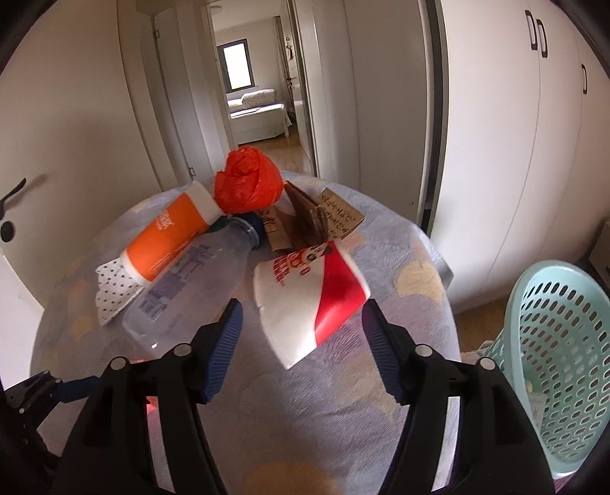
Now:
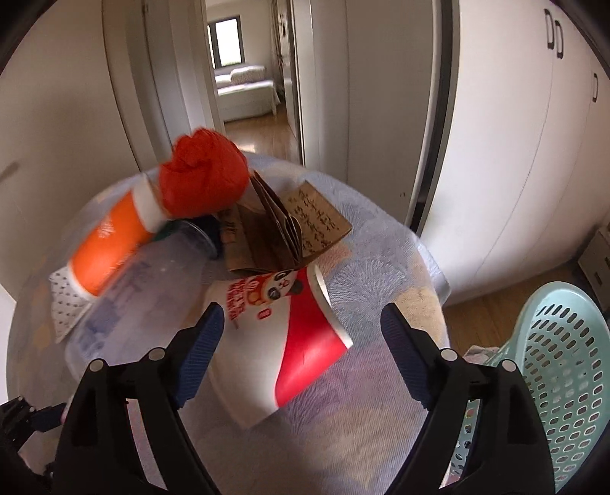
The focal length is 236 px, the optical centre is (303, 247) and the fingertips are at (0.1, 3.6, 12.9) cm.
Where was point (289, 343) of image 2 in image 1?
[323, 293]
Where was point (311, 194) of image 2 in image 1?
[331, 197]
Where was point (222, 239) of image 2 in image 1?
[266, 229]
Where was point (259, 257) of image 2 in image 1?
[295, 241]
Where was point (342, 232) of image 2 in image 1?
[357, 221]
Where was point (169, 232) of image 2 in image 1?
[220, 226]
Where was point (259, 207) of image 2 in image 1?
[289, 209]
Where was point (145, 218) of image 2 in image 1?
[203, 212]
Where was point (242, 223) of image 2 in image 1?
[279, 218]
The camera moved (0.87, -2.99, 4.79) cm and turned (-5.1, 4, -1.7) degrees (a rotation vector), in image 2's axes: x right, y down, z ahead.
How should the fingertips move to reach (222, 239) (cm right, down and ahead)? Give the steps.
Match in image 1: (266, 229)
Lens distortion: small
Corrected for the turn = (266, 229) rotated by (5.1, -4, 1.7) degrees = (249, 206)
Shift in y = 206 - 239 = -33 px
Pixels from centre = 206 - 247 = -41 px
Depth = (focal length * move down - pixels from centre * move ahead) / shift = (236 * (-2.99) - (-41) * 4.79) / (-33) = (-705.64 - (-196.39)) / (-33) = -509.25 / (-33) = 15.4 cm
Right of the camera ~ -5.6 cm
Down from the camera ~ -0.5 cm
Offset = (right, down, depth) - fingertips = (-5.6, -0.5, 15.4) - (0.1, 3.6, 12.9) = (-5.7, -4.1, 2.5) cm
Is that point where the fingertips would close? no
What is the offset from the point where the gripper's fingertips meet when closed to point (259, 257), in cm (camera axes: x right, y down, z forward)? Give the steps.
Match in image 1: (295, 241)
Lens distortion: small
Corrected for the turn = (295, 241) rotated by (5.1, -4, 1.7) degrees = (279, 219)
Shift in y = 219 - 257 = -38 px
Pixels from centre = 219 - 247 = -28 px
Depth = (focal length * move down - pixels from centre * move ahead) / shift = (236 * (-2.99) - (-28) * 4.79) / (-38) = (-705.64 - (-134.12)) / (-38) = -571.52 / (-38) = 15.0 cm
Right of the camera = (x - centre x) * depth / focal length = (259 - 303) * 15.0 / 236 = -2.8 cm
Down from the camera = (y - centre y) * depth / focal length = (257 - 247) * 15.0 / 236 = 0.6 cm
Offset = (right, down, depth) - fingertips = (-2.8, 0.6, 15.0) - (0.1, 3.6, 12.9) = (-2.9, -3.0, 2.1) cm
Is that point where the fingertips would close? no
